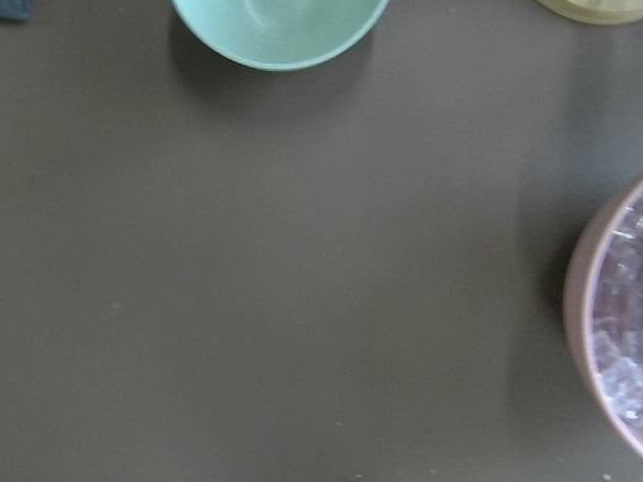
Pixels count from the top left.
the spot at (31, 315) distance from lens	38.8cm
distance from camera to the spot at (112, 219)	38.7cm
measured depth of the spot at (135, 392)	39.2cm
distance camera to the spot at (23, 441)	39.0cm
